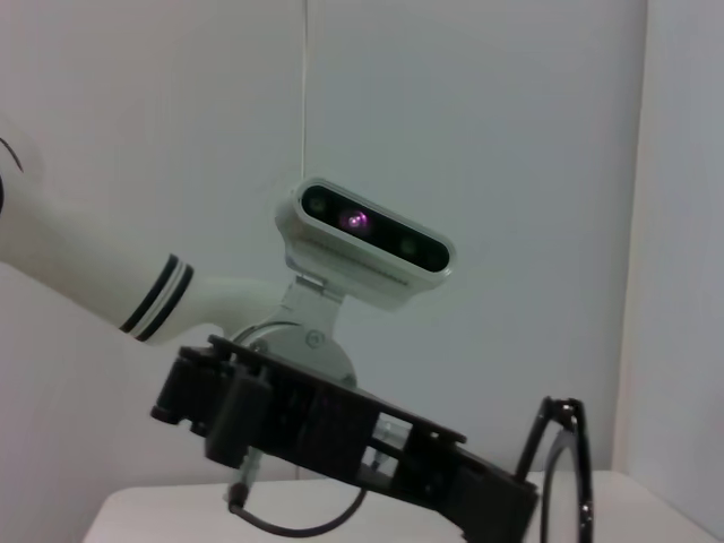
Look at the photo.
What is the distance between the camera and pixel [643, 94]?

Around 0.788 m.

Guess how far pixel [318, 68] is from the lens.

Around 0.716 m.

Camera-to-pixel [694, 281] range?

Around 0.689 m.

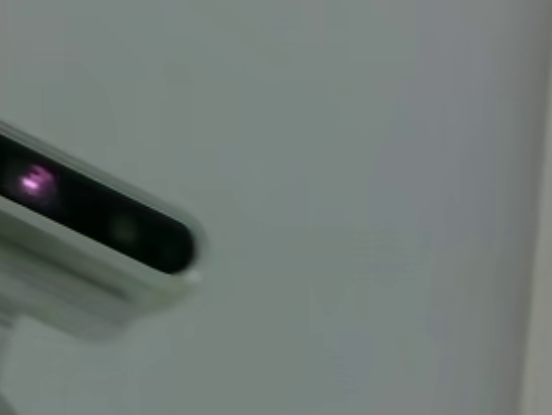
What is the distance between the camera and pixel [221, 16]?

Around 0.761 m.

Guess how far pixel [229, 136] is from the lens.

Around 0.768 m.

Camera-to-pixel [435, 362] range?

Around 0.826 m.

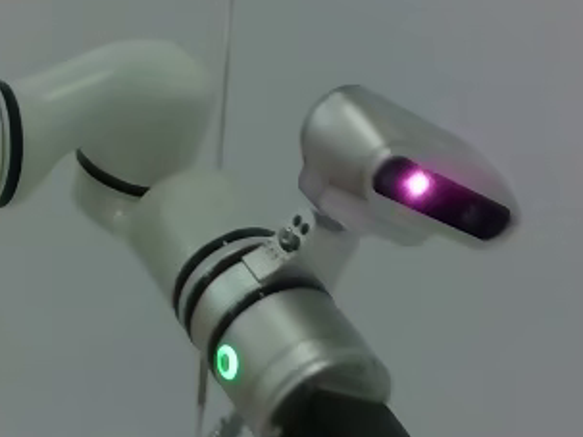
What is the distance between the camera and pixel [437, 104]?

Around 0.819 m.

Guess how far pixel [137, 199] is from the lens.

Around 0.568 m.

Camera-to-pixel [289, 434] range?

Around 0.491 m.

